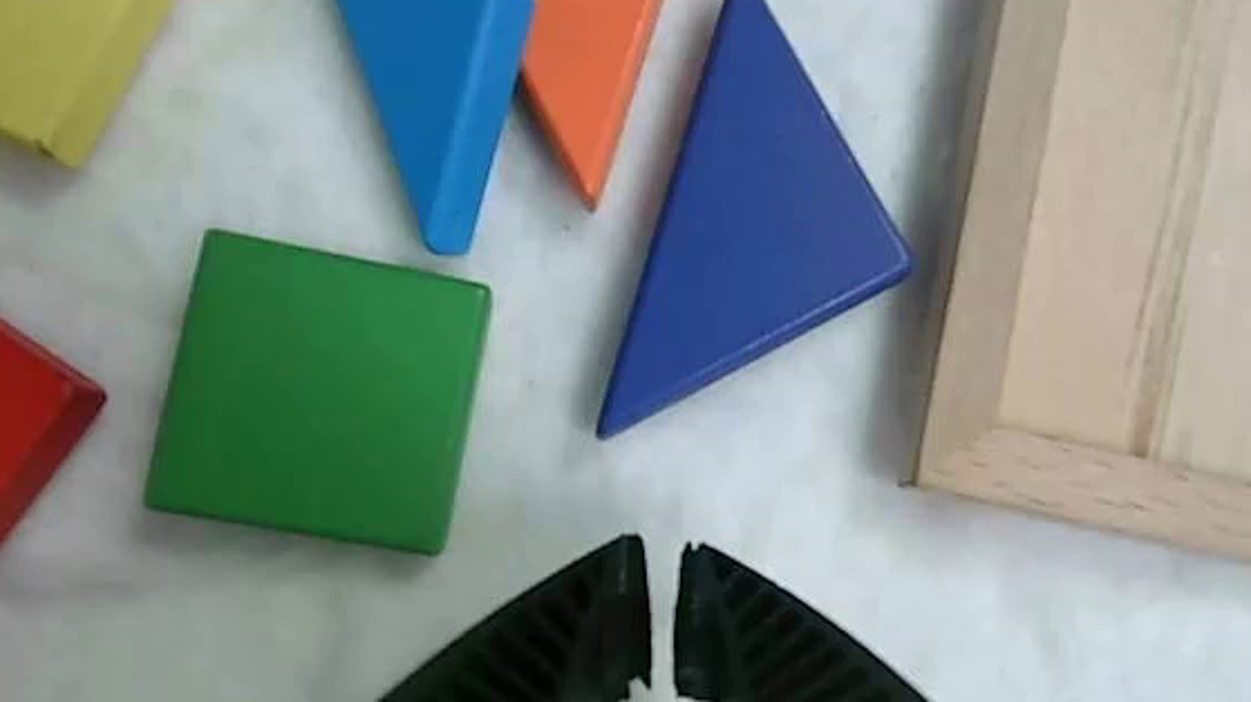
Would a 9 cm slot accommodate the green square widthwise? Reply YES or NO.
YES
